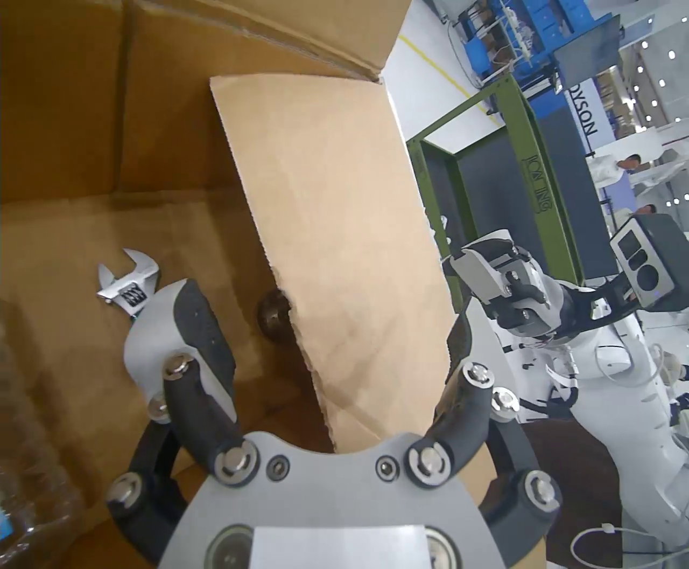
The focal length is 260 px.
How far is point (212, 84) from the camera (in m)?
0.122
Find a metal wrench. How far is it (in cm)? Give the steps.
Pixel: (129, 288)
Opposite edges: (110, 303), (144, 253)
Span in the image = √((144 - 110)² + (303 - 253)²) = 60 px
Actual span ≈ 4.4 cm
Distance from the camera = focal length · actual span / span in the image = 260 · 4.4 / 60 = 19.1 cm
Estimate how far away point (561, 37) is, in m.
3.122
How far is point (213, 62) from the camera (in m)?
0.114
